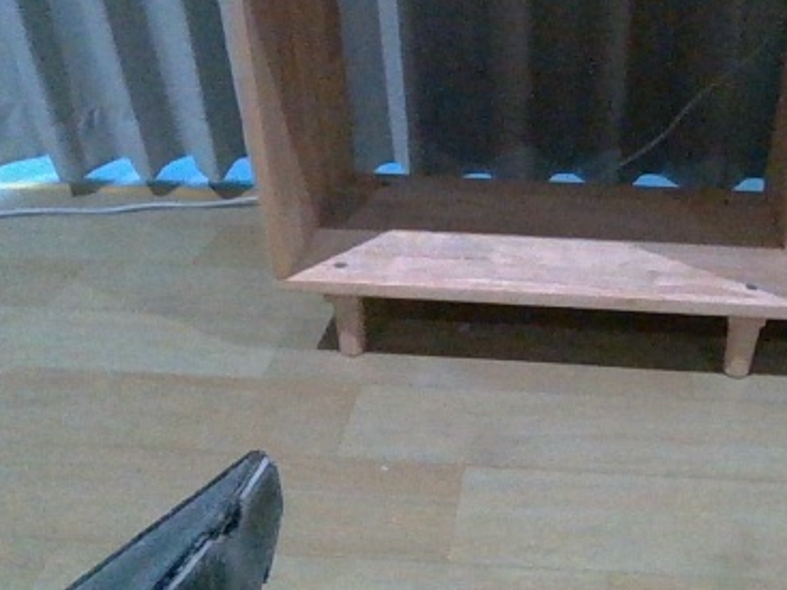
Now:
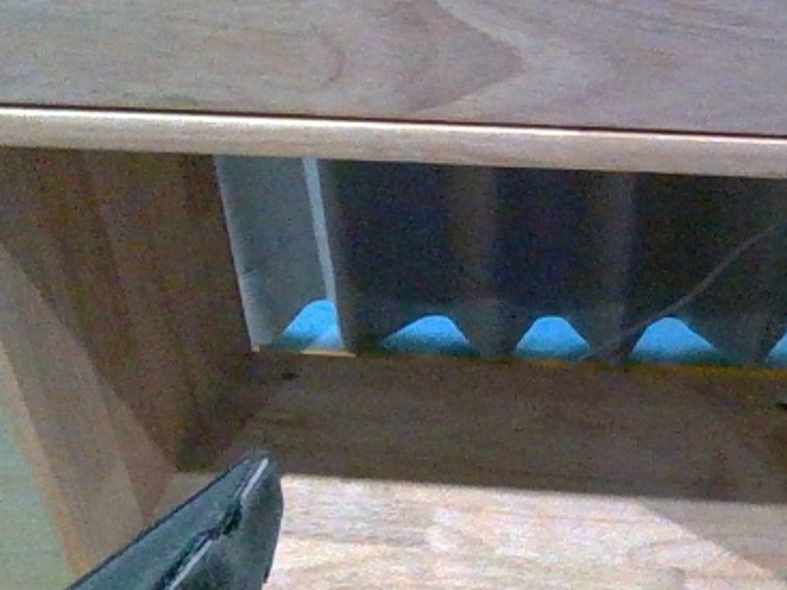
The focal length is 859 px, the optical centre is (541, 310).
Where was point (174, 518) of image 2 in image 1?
on the gripper
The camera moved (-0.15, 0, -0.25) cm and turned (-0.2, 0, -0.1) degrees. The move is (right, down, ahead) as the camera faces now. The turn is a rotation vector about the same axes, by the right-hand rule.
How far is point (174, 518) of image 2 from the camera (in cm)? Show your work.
In image 1: it moves with the camera, so can't triangulate
Depth by eye ≈ 8.5 cm
